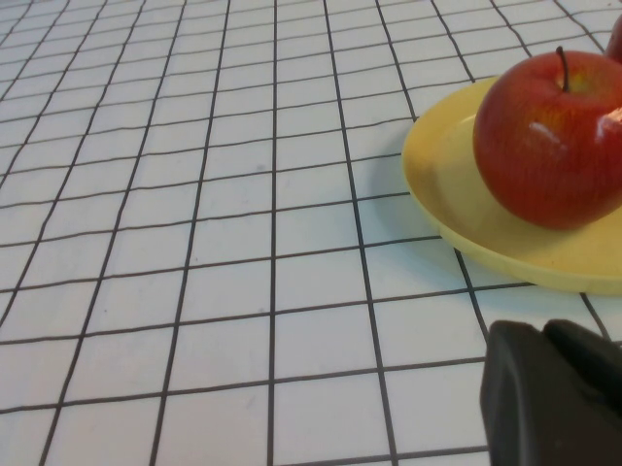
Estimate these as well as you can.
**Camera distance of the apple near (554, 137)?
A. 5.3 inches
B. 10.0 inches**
B. 10.0 inches

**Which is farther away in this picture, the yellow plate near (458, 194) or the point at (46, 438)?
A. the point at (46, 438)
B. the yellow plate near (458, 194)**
B. the yellow plate near (458, 194)

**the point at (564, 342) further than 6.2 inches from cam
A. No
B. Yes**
A. No

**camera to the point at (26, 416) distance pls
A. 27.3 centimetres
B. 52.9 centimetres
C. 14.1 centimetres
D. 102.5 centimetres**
A. 27.3 centimetres

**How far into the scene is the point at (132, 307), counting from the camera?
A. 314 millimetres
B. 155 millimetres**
A. 314 millimetres

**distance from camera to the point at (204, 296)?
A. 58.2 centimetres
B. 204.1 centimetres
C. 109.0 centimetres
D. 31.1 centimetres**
D. 31.1 centimetres

